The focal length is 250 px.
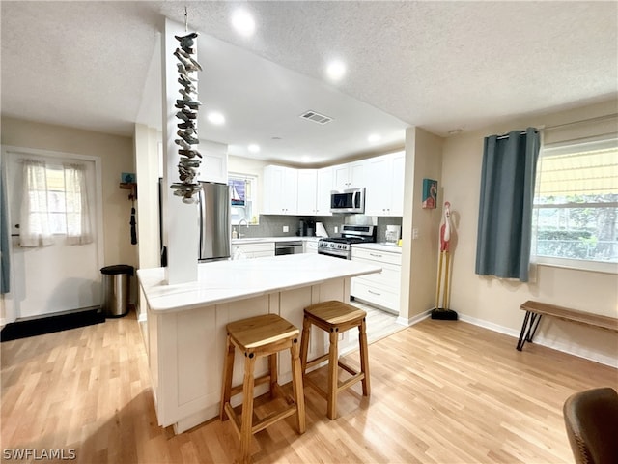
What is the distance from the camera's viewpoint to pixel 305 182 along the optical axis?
4.88m

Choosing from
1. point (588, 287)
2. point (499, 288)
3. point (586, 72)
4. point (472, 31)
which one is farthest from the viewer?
point (499, 288)

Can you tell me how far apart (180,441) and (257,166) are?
4.09 m

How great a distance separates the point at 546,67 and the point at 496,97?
45cm

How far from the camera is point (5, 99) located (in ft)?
7.86

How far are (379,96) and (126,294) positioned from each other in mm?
3915

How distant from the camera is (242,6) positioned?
132 cm

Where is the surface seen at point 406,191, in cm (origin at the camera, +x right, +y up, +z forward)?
(123, 51, 313)

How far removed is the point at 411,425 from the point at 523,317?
2184mm

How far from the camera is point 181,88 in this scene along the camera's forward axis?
57.4 inches

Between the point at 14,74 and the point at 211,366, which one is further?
the point at 14,74

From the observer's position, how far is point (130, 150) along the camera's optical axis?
3.57 metres

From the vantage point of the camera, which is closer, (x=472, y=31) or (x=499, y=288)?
(x=472, y=31)

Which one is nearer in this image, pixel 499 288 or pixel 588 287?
pixel 588 287

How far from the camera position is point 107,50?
1.69m

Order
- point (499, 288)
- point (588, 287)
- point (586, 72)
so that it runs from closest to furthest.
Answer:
point (586, 72) → point (588, 287) → point (499, 288)

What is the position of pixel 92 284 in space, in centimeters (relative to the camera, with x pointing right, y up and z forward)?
(-302, -73, 344)

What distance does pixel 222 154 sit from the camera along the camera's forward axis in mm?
3758

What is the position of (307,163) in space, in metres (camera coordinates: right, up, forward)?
(-0.03, 1.43, 5.21)

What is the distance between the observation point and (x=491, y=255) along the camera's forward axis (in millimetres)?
2965

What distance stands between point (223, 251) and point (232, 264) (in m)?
1.39

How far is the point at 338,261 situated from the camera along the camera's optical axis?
2.35 metres

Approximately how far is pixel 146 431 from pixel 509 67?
11.5 feet
